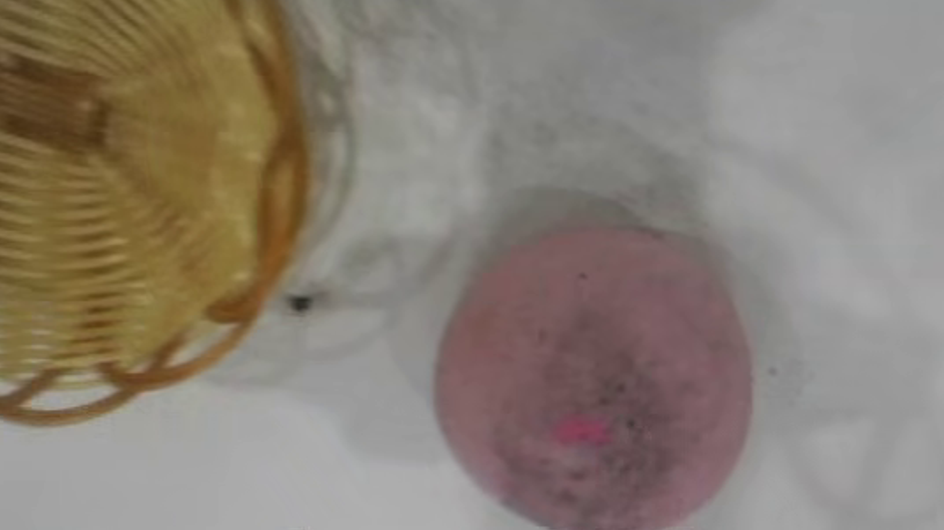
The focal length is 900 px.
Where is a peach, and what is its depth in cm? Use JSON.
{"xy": [592, 384], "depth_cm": 15.7}
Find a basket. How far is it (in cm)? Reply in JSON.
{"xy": [87, 194], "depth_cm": 19.1}
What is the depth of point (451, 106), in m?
0.187
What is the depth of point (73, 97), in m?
0.185
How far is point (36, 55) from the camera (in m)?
0.184
